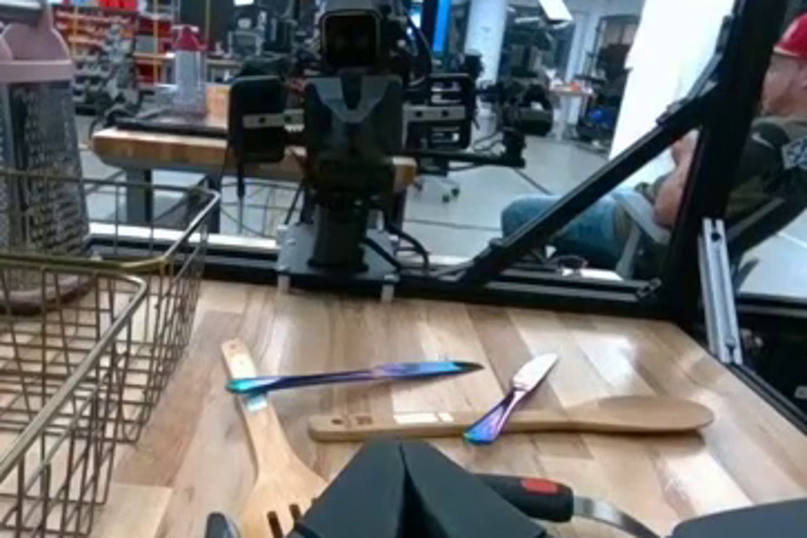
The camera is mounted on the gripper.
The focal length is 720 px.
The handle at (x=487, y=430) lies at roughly 503mm from the camera.
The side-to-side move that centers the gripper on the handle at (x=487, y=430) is 94mm to the right.
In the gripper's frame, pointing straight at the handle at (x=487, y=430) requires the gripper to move down.
